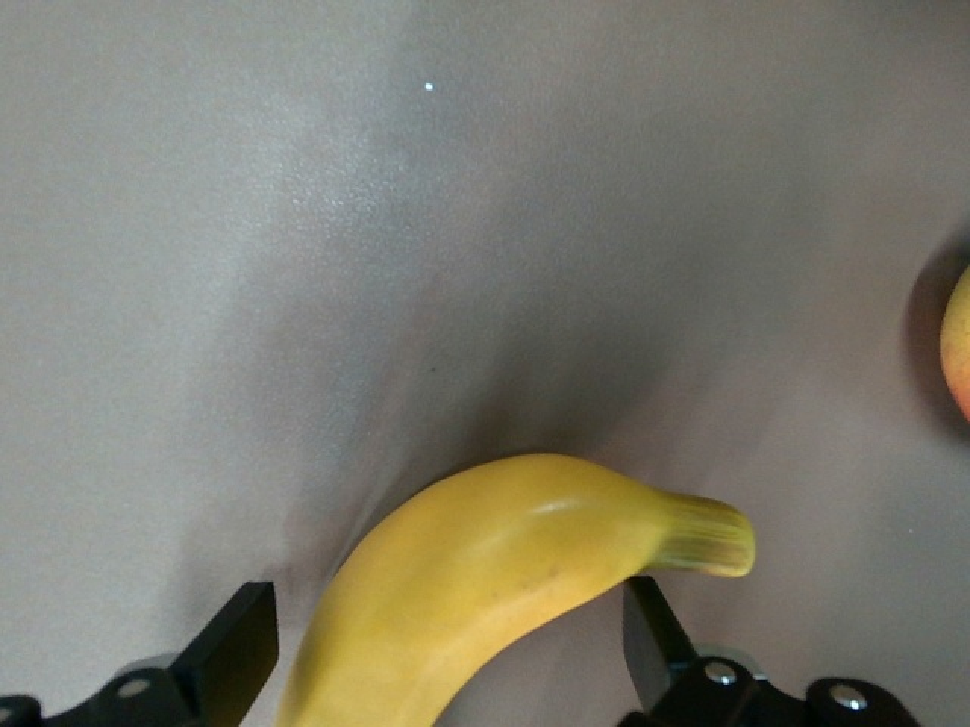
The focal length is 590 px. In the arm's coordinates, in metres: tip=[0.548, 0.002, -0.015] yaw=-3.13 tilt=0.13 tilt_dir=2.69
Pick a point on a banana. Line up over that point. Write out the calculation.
Banana: at (500, 583)
Where the gripper would land: (452, 592)
Gap right in the picture: about 0.008 m
Gap up in the picture: about 0.023 m
Picture right, in the arm's axes = (cos(yaw), sin(yaw)) = (cos(-3.13), sin(-3.13)) = (-1.000, -0.012)
Picture up, in the arm's axes = (-sin(yaw), cos(yaw)) = (0.012, -1.000)
Move = gap right * picture right + gap up * picture up = 0.008 * (-1.000, -0.012) + 0.023 * (0.012, -1.000) = (-0.008, -0.023) m
New position = tip + move = (0.548, 0.002) + (-0.008, -0.023) = (0.540, -0.021) m
Distance to move = sqrt((-0.008)^2 + (-0.023)^2) = 0.024 m
Lined up to begin with (within 0.02 m)? 0.024 >= 0.02, so no
